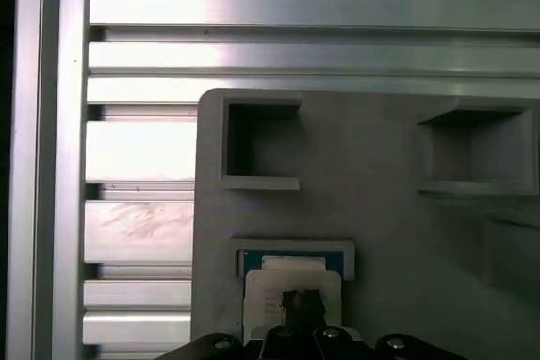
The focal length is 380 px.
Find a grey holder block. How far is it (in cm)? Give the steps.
Location: (480, 143)
Endpoints: (423, 147), (536, 147)
Apparent span = 536 - 423 = 113 px
Physical span ≈ 4.8 cm
Depth = focal length * physical span / apparent span = 380 * 4.8 / 113 = 16.1 cm
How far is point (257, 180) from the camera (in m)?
0.145
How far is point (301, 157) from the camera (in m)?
0.183
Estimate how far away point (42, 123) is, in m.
0.188
